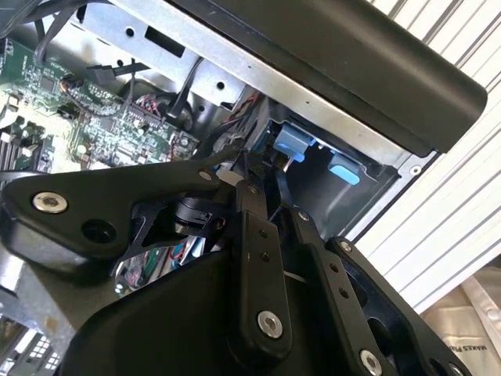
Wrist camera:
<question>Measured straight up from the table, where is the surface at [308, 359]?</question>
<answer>It's 10.0 inches up.</answer>
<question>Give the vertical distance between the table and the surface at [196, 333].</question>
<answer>Its height is 10.0 inches.</answer>
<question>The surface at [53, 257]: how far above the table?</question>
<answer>It's 9.7 inches up.</answer>
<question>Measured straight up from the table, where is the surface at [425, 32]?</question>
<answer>Its height is 0.0 inches.</answer>
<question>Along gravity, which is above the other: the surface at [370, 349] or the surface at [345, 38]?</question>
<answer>The surface at [370, 349] is higher.</answer>
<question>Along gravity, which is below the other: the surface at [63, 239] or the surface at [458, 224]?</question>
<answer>It's the surface at [458, 224].</answer>
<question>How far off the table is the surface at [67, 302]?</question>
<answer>It's 10.0 inches up.</answer>
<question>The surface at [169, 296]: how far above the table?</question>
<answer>It's 9.8 inches up.</answer>
